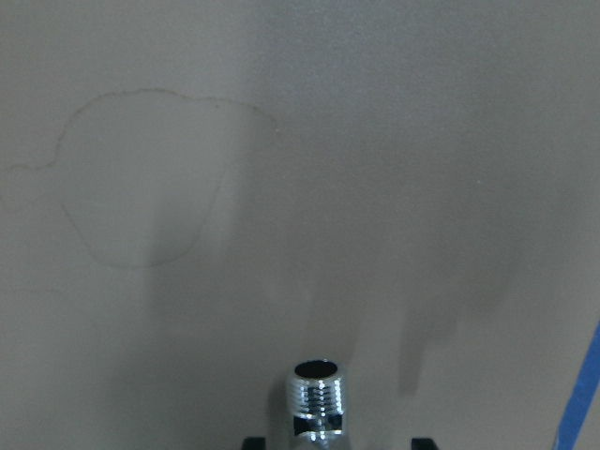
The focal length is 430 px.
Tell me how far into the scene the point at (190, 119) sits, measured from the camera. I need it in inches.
It's 6.4 in away.
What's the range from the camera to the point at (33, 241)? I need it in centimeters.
16.6 cm.
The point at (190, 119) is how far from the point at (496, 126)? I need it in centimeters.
I'd say 11.7 cm.
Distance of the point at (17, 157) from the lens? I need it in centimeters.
About 16.1 cm from the camera.
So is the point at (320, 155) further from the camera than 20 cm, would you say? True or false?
False
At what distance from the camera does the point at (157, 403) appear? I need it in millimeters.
The depth is 177 mm.
